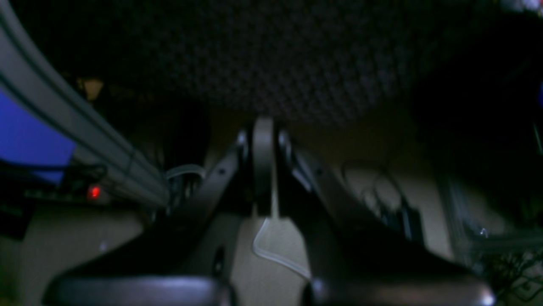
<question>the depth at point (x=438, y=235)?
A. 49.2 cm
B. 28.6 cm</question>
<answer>B. 28.6 cm</answer>
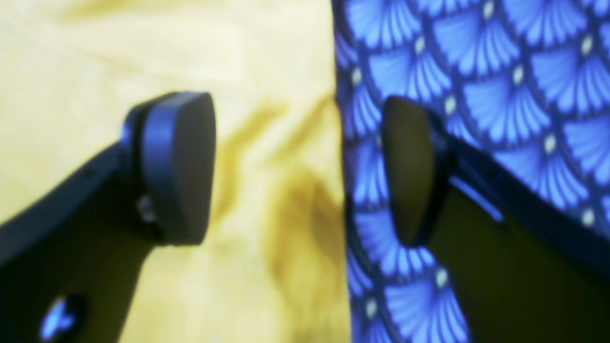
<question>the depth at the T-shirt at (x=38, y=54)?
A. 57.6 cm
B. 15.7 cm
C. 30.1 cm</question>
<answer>B. 15.7 cm</answer>
